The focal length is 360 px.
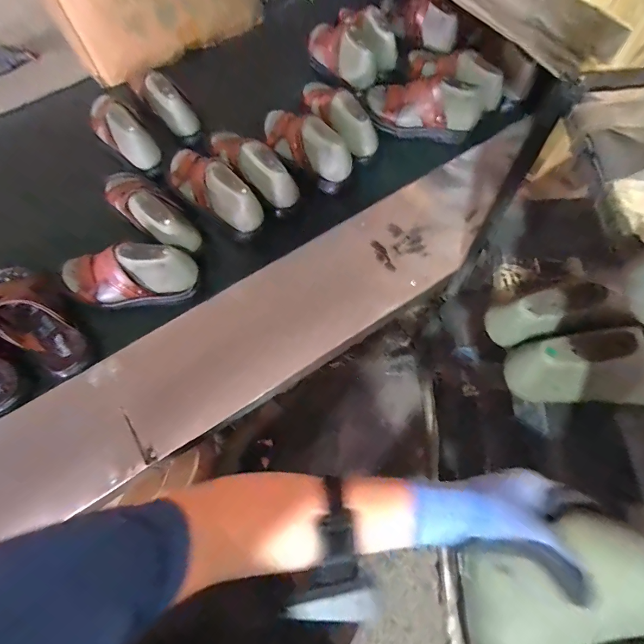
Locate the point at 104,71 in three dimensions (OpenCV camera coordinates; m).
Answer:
(-0.540, -0.622, 0.941)

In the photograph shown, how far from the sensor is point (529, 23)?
64.8 cm

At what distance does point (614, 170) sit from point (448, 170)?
1.807ft

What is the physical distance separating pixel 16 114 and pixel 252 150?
2.468 ft

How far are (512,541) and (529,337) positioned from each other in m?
0.25

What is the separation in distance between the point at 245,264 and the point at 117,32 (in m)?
0.64

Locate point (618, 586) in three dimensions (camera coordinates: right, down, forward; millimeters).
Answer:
(221, 197, 259)

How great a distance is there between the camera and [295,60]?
1.29 metres

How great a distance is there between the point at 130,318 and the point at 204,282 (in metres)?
0.16

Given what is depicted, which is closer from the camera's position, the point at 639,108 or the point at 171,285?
the point at 639,108

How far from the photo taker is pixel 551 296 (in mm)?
428

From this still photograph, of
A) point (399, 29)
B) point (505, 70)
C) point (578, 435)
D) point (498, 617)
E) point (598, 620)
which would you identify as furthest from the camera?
point (399, 29)

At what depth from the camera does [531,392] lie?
17.05 inches

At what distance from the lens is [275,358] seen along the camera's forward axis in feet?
3.26

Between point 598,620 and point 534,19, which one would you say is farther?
point 534,19

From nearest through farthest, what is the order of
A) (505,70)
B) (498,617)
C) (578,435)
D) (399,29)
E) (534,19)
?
(498,617)
(578,435)
(534,19)
(505,70)
(399,29)

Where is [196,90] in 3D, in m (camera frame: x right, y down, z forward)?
(-0.363, -0.669, 1.086)

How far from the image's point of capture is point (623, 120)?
13.53 inches

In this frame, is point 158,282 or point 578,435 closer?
point 578,435

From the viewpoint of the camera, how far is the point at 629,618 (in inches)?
10.14

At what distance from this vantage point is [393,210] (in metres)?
0.84

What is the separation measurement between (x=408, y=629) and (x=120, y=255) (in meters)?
1.25

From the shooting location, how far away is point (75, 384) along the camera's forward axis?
0.68 m
